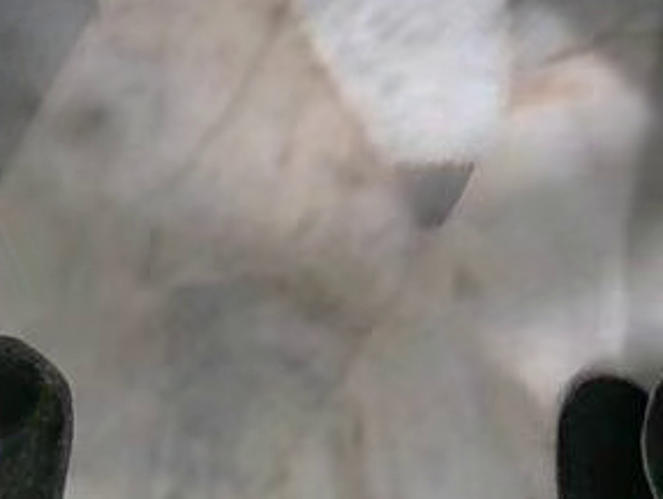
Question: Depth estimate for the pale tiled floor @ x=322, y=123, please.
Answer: 69.1 centimeters

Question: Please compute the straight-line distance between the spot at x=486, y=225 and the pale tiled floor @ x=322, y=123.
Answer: 14.0 centimeters

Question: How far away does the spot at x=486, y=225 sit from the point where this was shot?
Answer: 65.7 centimeters

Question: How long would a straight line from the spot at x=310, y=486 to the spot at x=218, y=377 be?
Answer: 10.5 centimeters

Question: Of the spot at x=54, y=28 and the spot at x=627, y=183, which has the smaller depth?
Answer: The spot at x=627, y=183

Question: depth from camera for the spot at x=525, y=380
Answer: 64.2 centimeters

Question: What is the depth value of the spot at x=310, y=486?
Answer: 66.5 centimeters

